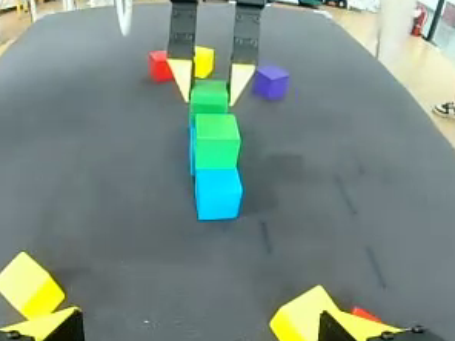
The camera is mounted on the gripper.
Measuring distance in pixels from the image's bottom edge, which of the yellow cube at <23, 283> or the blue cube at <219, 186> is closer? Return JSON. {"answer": "the yellow cube"}
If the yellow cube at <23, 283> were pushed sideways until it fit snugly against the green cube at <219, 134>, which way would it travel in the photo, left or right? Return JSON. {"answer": "right"}
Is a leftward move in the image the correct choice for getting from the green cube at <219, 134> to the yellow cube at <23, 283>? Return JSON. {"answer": "yes"}
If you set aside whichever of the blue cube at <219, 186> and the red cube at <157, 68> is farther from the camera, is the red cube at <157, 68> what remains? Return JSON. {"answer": "no"}
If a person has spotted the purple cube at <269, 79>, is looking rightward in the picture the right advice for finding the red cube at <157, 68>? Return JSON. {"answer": "no"}
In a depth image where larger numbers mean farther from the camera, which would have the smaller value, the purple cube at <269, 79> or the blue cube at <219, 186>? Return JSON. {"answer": "the blue cube"}
